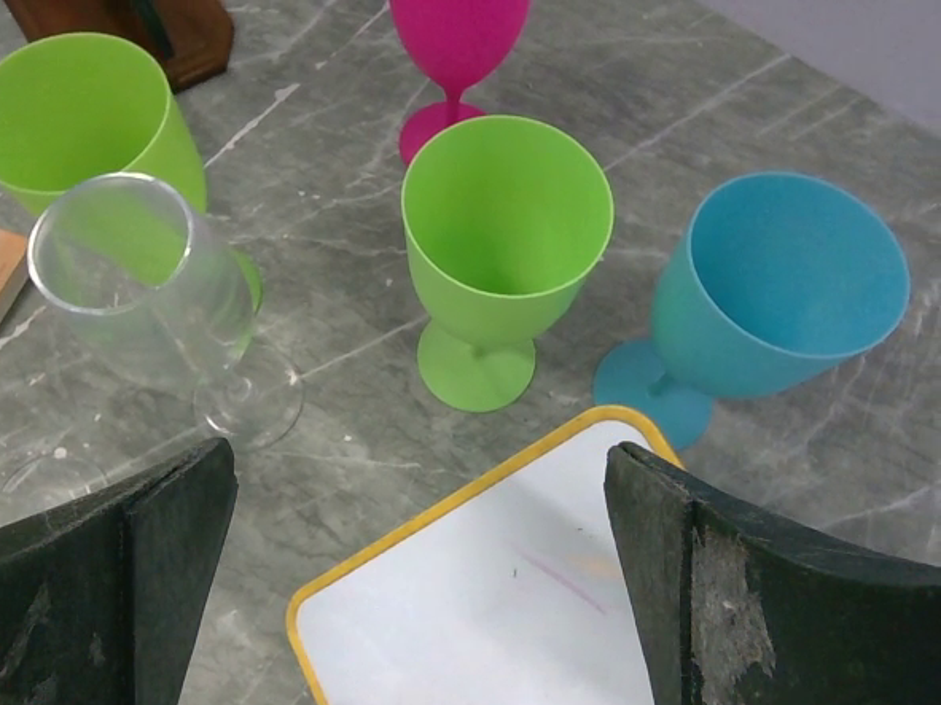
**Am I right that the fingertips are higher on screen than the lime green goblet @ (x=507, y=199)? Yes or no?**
no

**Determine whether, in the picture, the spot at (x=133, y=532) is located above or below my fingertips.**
below

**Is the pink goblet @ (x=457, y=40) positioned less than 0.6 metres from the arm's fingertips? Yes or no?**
yes

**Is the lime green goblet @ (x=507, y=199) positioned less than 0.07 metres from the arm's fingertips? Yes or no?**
no

